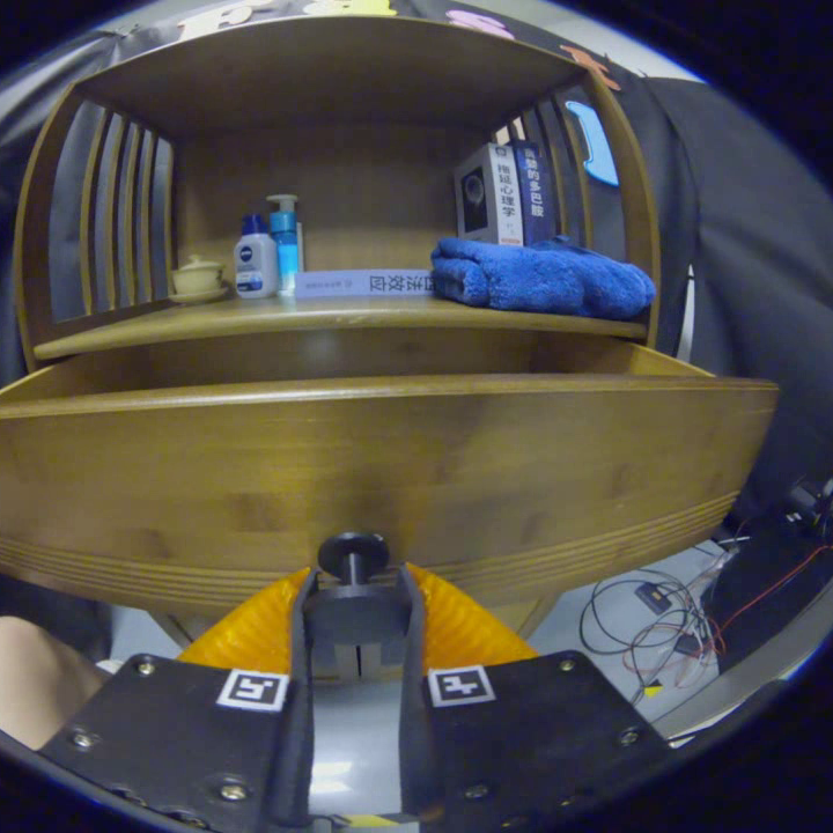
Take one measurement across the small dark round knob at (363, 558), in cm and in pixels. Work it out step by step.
Actual size ≈ 2.7 cm
Endpoints: (318, 558), (389, 558)
Apparent size = 389 − 318 = 71 px
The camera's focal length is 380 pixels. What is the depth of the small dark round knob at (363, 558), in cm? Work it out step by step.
Depth = focal length × actual size ÷ apparent size = 380 × 2.7 ÷ 71 = 14.5 cm
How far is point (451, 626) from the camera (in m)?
0.09
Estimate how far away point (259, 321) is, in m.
0.23
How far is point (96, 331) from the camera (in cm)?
27.5
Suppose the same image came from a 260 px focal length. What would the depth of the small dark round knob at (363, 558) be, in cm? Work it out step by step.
Depth = focal length × actual size ÷ apparent size = 260 × 2.7 ÷ 71 = 9.9 cm
